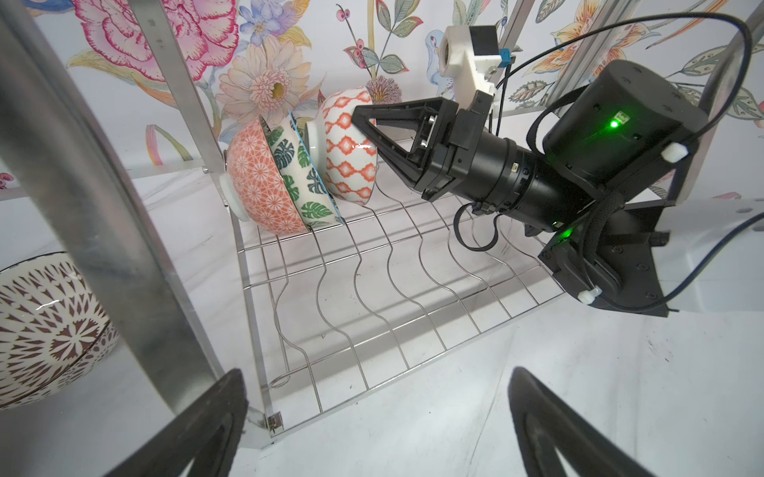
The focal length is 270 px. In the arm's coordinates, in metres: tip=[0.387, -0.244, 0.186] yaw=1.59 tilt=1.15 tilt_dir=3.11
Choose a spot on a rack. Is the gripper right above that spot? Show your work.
Rack: pixel (372, 289)
Spot straight below the gripper: (352, 432)
Offset right in the picture ≈ 0.016 m
Offset up in the picture ≈ 0.126 m
Picture right, in the arm's axes = (cos(yaw), sin(yaw)) = (cos(1.59), sin(1.59)) = (-0.019, 1.000)
Picture up, in the arm's axes = (-sin(yaw), cos(yaw)) = (-1.000, -0.019)
Move = offset right × picture right + offset up × picture up = 0.016 × (-0.019, 1.000) + 0.126 × (-1.000, -0.019) = (-0.126, 0.014) m
New position = tip + move = (0.387, -0.244) + (-0.126, 0.014) = (0.261, -0.230) m
Distance to move = √((-0.126)² + 0.014²) = 0.127 m
Lined up (within 0.02 m)? 0.127 ≥ 0.02, so no
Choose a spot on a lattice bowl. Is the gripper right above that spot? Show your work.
Lattice bowl: pixel (347, 161)
Spot straight below the gripper: (352, 432)
Offset right in the picture ≈ -0.020 m
Offset up in the picture ≈ 0.182 m
Picture right, in the arm's axes = (cos(yaw), sin(yaw)) = (cos(1.59), sin(1.59)) = (-0.019, 1.000)
Picture up, in the arm's axes = (-sin(yaw), cos(yaw)) = (-1.000, -0.019)
Move = offset right × picture right + offset up × picture up = -0.020 × (-0.019, 1.000) + 0.182 × (-1.000, -0.019) = (-0.182, -0.023) m
New position = tip + move = (0.387, -0.244) + (-0.182, -0.023) = (0.205, -0.267) m
Distance to move = √((-0.182)² + (-0.023)²) = 0.183 m
Lined up (within 0.02 m)? 0.183 ≥ 0.02, so no
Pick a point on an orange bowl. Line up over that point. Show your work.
Orange bowl: pixel (256, 182)
Spot straight below the gripper: (352, 432)
Offset right in the picture ≈ -0.094 m
Offset up in the picture ≈ 0.153 m
Picture right, in the arm's axes = (cos(yaw), sin(yaw)) = (cos(1.59), sin(1.59)) = (-0.019, 1.000)
Picture up, in the arm's axes = (-sin(yaw), cos(yaw)) = (-1.000, -0.019)
Move = offset right × picture right + offset up × picture up = -0.094 × (-0.019, 1.000) + 0.153 × (-1.000, -0.019) = (-0.151, -0.097) m
New position = tip + move = (0.387, -0.244) + (-0.151, -0.097) = (0.236, -0.341) m
Distance to move = √((-0.151)² + (-0.097)²) = 0.179 m
Lined up already (within 0.02 m)? 0.179 ≥ 0.02, so no
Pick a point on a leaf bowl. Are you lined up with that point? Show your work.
Leaf bowl: pixel (297, 182)
Spot straight below the gripper: (352, 432)
Offset right in the picture ≈ -0.062 m
Offset up in the picture ≈ 0.161 m
Picture right, in the arm's axes = (cos(yaw), sin(yaw)) = (cos(1.59), sin(1.59)) = (-0.019, 1.000)
Picture up, in the arm's axes = (-sin(yaw), cos(yaw)) = (-1.000, -0.019)
Move = offset right × picture right + offset up × picture up = -0.062 × (-0.019, 1.000) + 0.161 × (-1.000, -0.019) = (-0.160, -0.065) m
New position = tip + move = (0.387, -0.244) + (-0.160, -0.065) = (0.227, -0.309) m
Distance to move = √((-0.160)² + (-0.065)²) = 0.173 m
Lined up (within 0.02 m)? 0.173 ≥ 0.02, so no
